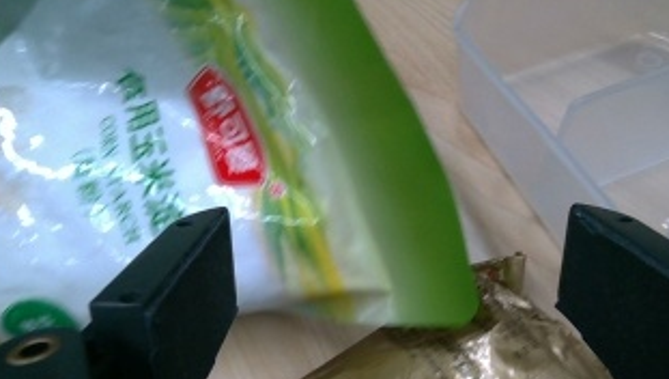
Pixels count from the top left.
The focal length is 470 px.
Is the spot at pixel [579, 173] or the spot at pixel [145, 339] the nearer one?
the spot at pixel [145, 339]
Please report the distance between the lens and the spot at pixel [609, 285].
approximately 80 mm
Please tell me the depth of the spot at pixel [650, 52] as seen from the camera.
approximately 253 mm
